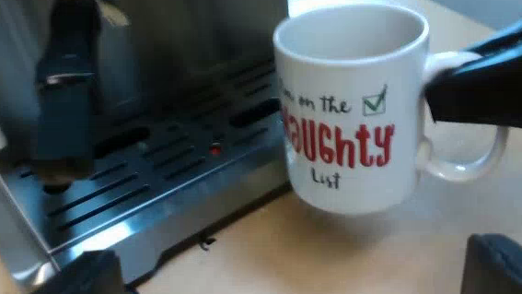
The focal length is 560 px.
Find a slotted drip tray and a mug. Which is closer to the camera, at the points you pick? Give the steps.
Slotted drip tray: at (174, 171), depth ≈ 40.2 cm
Mug: at (356, 64), depth ≈ 25.8 cm
Comparison: 25.8 < 40.2
Closer to the camera: mug
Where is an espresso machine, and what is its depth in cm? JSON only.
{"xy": [130, 125], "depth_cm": 44.1}
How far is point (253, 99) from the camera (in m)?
0.47
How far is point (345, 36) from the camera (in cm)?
32.8
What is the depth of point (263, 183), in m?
0.43
